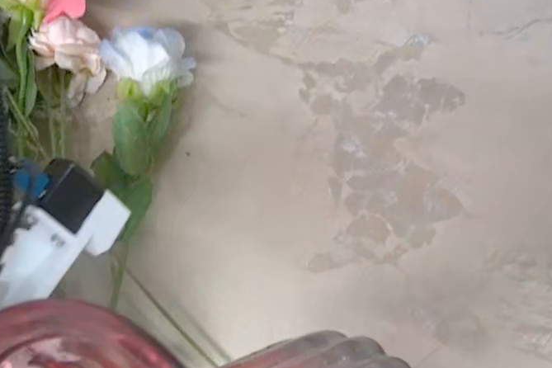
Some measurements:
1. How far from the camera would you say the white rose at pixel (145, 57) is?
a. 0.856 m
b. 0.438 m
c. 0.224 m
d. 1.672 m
b.
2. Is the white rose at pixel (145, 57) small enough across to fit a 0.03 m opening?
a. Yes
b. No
b.
